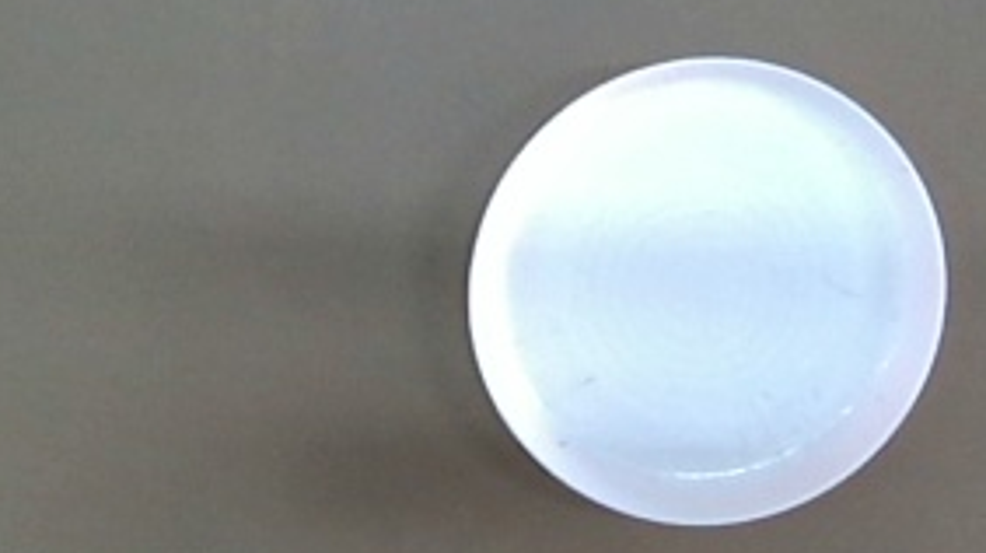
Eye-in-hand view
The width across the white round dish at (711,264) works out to 18.4 cm.
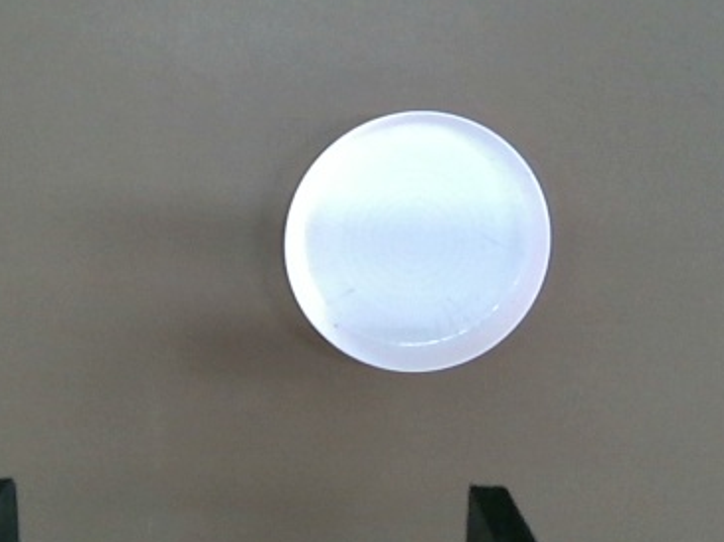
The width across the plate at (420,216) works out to 18.3 cm.
